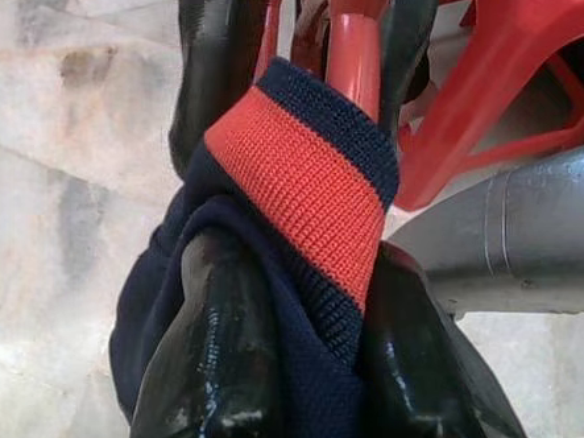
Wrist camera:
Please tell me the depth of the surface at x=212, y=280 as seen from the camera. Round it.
about 7 cm
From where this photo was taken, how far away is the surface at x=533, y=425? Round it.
about 77 cm
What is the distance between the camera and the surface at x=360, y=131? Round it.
about 7 cm
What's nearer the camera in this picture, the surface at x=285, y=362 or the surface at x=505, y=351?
the surface at x=285, y=362
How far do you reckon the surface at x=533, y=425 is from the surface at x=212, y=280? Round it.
about 82 cm
